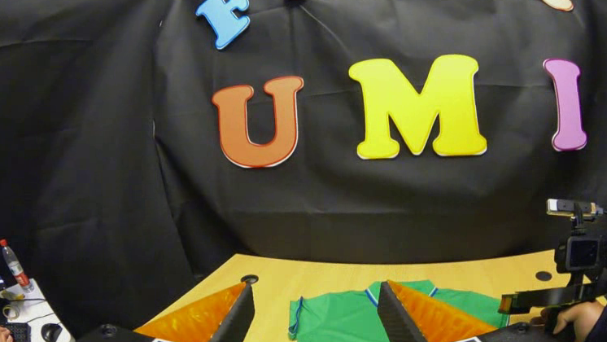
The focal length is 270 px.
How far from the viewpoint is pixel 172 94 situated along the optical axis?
77.8 centimetres

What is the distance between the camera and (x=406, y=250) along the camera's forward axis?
648mm

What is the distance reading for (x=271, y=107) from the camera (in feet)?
2.345

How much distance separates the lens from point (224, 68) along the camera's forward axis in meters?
0.754

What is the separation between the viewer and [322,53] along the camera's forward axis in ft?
2.133

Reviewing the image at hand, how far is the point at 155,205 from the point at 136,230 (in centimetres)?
12.0

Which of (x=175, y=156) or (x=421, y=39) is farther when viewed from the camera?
(x=175, y=156)

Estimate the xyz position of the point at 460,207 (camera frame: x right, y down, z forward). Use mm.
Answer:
(402, 102, 574)

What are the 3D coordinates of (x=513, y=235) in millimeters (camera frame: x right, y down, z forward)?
(580, 198, 530)

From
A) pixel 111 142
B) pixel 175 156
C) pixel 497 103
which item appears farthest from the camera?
pixel 175 156

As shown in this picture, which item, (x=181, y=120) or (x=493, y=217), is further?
(x=181, y=120)

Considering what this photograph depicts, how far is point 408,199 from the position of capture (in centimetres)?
61.5

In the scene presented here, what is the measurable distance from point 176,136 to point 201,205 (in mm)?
278

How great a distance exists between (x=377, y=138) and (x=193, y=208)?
0.659m

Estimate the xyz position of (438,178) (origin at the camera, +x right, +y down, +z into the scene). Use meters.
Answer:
(0.331, 0.019, 0.581)

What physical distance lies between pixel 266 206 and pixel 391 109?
18.16 inches

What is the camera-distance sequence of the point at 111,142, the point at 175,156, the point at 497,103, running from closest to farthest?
the point at 497,103, the point at 111,142, the point at 175,156

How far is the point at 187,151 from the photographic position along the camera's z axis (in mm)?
792

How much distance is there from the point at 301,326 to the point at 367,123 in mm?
550

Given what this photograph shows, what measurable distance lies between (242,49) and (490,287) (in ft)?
3.330

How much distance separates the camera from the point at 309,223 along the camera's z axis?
2.368 feet

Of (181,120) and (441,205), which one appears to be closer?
(441,205)

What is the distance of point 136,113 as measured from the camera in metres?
0.735
